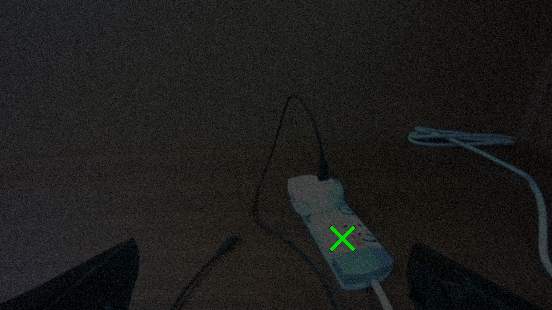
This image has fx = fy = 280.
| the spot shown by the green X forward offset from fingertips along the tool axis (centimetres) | 18.3 |
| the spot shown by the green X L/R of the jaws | right |
